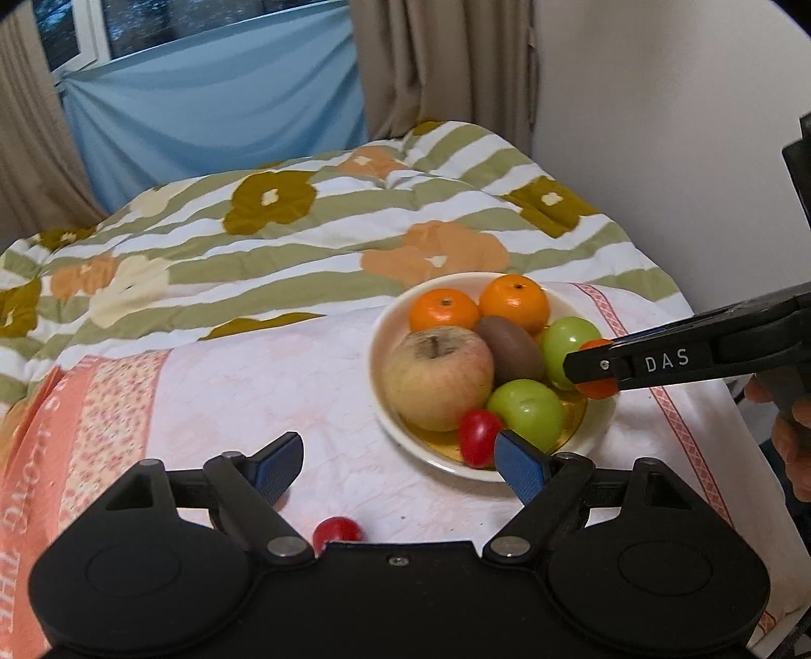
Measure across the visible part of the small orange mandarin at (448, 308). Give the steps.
Actual size ≈ 5.5 cm
Endpoints: (410, 310), (478, 308)
Apparent size = √((478 - 410)² + (310 - 308)²) = 68 px
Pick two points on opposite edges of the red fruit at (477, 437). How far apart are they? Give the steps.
Actual size ≈ 3.6 cm
Endpoints: (468, 465), (487, 410)
Apparent size = √((487 - 468)² + (465 - 410)²) = 58 px
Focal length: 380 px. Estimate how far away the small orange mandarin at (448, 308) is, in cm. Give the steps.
Distance from the camera = focal length × actual size / apparent size = 380 × 5.5 / 68 = 30.7 cm
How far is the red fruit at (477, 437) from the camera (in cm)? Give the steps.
Distance from the camera = focal length × actual size / apparent size = 380 × 3.6 / 58 = 23.6 cm
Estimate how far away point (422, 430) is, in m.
0.265
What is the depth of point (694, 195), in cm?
64.2
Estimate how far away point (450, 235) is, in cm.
73.8
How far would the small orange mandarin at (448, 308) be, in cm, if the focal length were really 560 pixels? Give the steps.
Distance from the camera = focal length × actual size / apparent size = 560 × 5.5 / 68 = 45.3 cm
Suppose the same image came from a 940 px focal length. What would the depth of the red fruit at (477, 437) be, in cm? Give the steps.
Distance from the camera = focal length × actual size / apparent size = 940 × 3.6 / 58 = 58.3 cm
